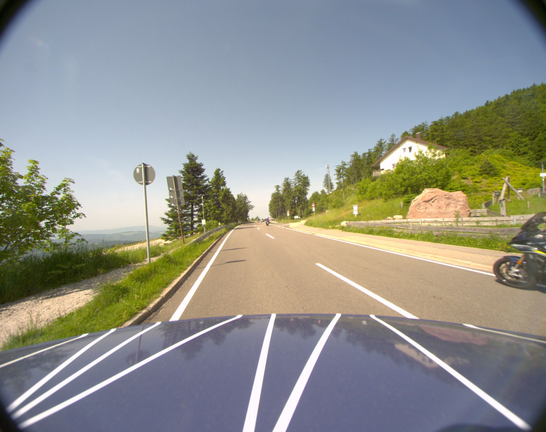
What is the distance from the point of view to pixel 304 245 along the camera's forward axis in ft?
35.0

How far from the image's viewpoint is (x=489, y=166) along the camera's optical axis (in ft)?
82.4

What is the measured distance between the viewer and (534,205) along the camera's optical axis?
15.9 metres

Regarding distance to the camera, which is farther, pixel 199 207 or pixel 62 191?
pixel 199 207

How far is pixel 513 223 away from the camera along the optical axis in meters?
9.26

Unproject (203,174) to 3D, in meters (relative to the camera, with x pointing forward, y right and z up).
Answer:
(28.36, -10.44, 6.45)

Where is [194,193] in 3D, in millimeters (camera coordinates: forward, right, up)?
(25954, -10756, 3329)

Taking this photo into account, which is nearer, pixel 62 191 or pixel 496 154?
pixel 62 191

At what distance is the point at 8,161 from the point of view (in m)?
5.35

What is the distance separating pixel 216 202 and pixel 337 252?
1679 inches

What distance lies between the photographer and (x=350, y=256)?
753 centimetres

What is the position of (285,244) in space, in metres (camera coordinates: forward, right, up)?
(11.33, 0.68, -1.55)

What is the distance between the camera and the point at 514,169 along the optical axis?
2883cm

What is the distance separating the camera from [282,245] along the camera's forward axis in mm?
11075

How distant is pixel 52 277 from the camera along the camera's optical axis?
5.42 metres

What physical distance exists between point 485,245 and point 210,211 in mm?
37418

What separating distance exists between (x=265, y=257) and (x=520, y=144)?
4672 inches

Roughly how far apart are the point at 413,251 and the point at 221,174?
47.2m

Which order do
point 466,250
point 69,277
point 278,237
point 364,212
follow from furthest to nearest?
point 364,212 > point 278,237 > point 466,250 > point 69,277

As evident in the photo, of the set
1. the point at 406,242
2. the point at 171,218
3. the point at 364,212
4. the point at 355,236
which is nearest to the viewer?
the point at 406,242

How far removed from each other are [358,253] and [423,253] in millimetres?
2220

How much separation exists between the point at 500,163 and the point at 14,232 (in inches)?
1972

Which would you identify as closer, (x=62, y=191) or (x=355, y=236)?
(x=62, y=191)
